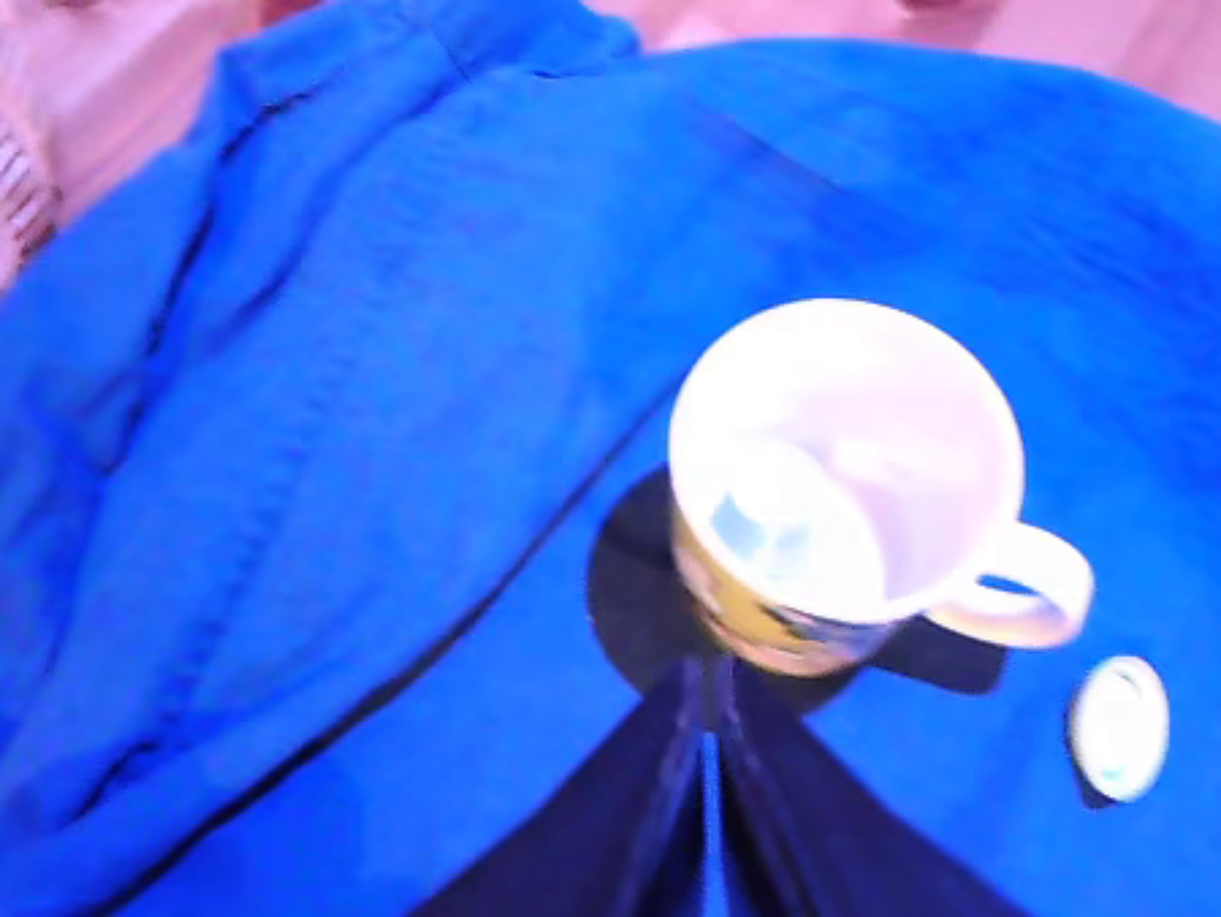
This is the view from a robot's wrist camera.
Give me the width of the mug at (x=845, y=446), please. 3.2 in
Using depth, how far is the mug at (x=845, y=446) from the cloth at (x=188, y=609)? 6.7 in
Range to the mug at (x=845, y=446)? 11.3 in
